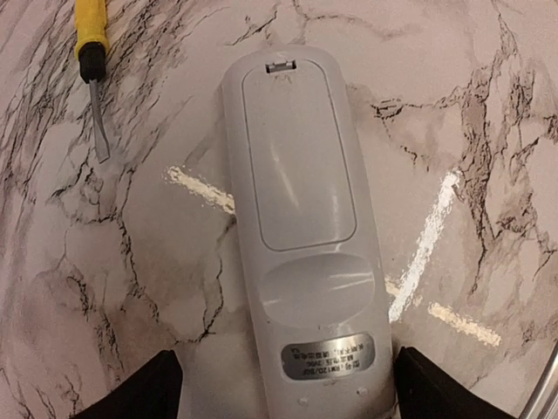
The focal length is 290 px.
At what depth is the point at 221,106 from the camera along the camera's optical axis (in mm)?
112

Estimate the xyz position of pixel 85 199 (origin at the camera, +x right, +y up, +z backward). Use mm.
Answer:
(-89, 7, -111)

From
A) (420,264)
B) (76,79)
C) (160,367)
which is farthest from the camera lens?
(76,79)

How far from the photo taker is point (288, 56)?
3.54 inches

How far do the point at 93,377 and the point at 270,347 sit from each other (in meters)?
0.09

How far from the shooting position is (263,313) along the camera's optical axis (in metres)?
0.08

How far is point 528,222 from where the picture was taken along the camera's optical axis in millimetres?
99

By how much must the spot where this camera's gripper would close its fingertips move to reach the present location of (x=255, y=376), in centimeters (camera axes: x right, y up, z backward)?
(-1.2, -0.7, -0.5)

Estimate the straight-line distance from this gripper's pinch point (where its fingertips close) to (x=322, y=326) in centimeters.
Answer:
2.6

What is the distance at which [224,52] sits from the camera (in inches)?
4.56

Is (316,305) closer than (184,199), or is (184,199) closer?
(316,305)

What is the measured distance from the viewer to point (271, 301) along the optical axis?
0.08 m

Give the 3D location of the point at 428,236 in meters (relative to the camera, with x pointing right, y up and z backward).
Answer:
(0.054, -0.008, -0.101)

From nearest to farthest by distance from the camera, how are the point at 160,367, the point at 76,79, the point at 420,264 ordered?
the point at 160,367, the point at 420,264, the point at 76,79

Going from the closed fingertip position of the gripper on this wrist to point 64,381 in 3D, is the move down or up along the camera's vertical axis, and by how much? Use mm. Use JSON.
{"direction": "down", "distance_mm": 29}

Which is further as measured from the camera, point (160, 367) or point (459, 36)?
point (459, 36)

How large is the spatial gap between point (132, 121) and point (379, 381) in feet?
0.46

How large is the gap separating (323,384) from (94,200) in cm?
11.5

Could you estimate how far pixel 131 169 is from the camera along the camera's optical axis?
111 mm

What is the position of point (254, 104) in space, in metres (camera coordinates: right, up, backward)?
(-0.010, 0.035, -0.089)

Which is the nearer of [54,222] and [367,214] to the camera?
[367,214]

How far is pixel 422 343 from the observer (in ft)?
0.32

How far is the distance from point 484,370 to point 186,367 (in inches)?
4.85

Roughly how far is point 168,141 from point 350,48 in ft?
0.29

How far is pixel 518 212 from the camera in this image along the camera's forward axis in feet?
0.33

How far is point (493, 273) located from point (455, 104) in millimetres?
73

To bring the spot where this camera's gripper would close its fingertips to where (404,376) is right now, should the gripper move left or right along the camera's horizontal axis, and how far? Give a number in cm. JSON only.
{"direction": "right", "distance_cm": 3.9}
